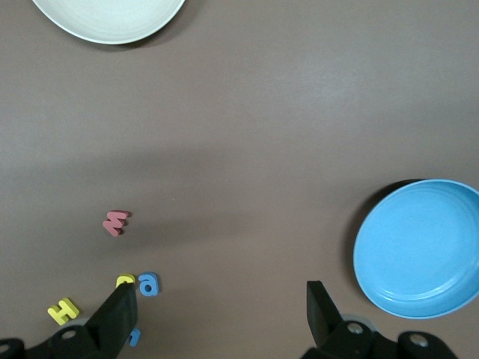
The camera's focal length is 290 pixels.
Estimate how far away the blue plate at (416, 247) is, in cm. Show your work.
True span ≈ 19.1 cm
Opposite edges: (416, 182), (416, 318)
Span in the image = 318 − 182 = 136 px
Distance = focal length × true span ÷ span in the image = 290 × 19.1 ÷ 136 = 40.7 cm
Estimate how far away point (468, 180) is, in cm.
38.8
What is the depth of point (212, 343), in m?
0.43
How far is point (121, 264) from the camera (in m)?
0.40
